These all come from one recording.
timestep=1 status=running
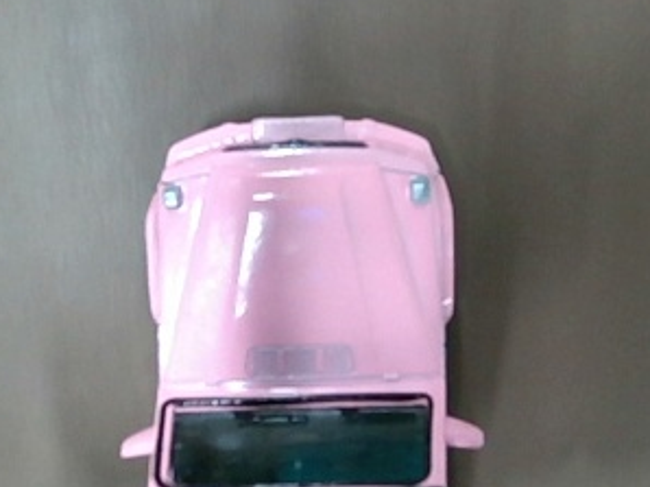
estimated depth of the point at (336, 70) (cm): 15.4
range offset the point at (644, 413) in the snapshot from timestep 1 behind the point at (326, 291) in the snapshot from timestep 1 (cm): 2.9
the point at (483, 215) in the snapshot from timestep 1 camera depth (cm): 16.1
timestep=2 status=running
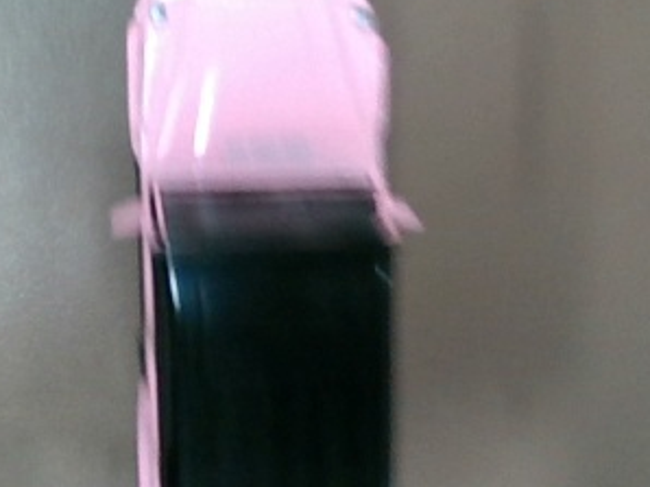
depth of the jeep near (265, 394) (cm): 12.7
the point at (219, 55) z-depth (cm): 13.5
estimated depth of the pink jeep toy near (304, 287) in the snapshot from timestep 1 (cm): 13.9
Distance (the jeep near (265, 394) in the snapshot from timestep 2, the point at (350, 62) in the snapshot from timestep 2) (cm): 5.7
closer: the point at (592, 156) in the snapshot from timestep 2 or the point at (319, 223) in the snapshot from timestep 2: point at (319, 223) in the snapshot from timestep 2
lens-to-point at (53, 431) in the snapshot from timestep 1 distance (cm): 16.7
